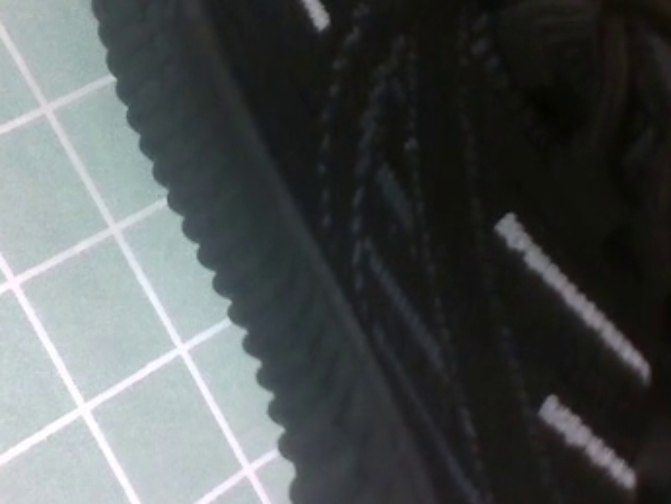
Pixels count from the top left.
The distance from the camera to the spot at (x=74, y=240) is 41.3cm.
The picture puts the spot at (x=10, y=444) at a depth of 39.0cm.
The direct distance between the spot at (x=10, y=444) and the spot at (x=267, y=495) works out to 9.3cm.
